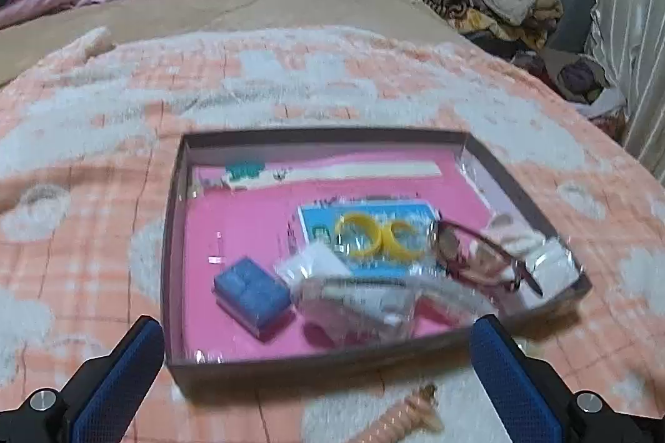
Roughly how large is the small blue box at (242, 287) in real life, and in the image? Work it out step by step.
True size ≈ 4.6 cm
Opposite edges: (223, 270), (280, 319)
Apparent size = √((280 − 223)² + (319 − 270)²) = 75 px
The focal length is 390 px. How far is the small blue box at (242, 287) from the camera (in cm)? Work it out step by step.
Distance from the camera = focal length × true size / apparent size = 390 × 4.6 / 75 = 23.9 cm
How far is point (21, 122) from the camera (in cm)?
40.7
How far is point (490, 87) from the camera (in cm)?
63.3
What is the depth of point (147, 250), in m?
0.273
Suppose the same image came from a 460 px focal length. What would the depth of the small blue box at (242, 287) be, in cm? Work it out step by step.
Distance from the camera = focal length × true size / apparent size = 460 × 4.6 / 75 = 28.2 cm
